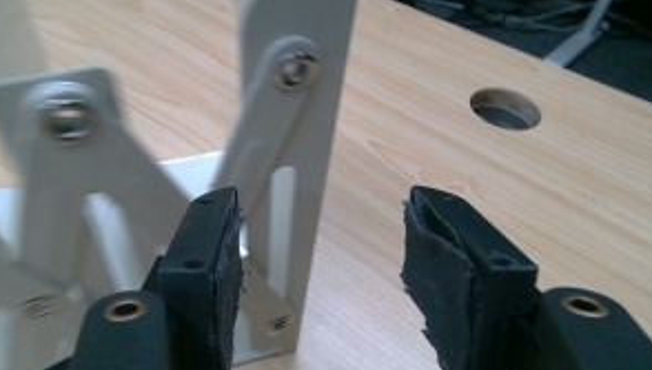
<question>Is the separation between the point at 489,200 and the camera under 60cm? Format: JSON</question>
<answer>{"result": true}</answer>
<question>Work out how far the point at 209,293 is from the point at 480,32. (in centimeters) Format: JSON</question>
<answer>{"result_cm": 181.1}</answer>
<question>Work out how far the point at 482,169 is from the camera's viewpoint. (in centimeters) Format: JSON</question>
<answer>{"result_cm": 30.8}</answer>
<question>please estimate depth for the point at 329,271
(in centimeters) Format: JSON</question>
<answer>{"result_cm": 24.4}</answer>
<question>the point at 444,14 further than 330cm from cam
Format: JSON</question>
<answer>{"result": false}</answer>
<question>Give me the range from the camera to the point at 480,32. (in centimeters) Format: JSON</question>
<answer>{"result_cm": 171.1}</answer>
